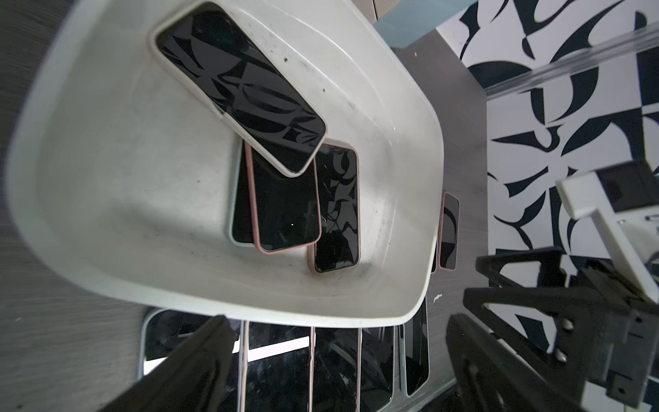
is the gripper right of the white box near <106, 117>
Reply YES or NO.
YES
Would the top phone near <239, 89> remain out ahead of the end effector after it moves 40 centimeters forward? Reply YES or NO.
NO
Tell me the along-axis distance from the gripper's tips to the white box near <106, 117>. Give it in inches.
4.5 inches
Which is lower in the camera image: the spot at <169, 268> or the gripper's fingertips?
the gripper's fingertips
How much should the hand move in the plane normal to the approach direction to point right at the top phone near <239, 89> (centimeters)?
8.2 centimeters to the left, 7.8 centimeters up
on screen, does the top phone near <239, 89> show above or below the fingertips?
above
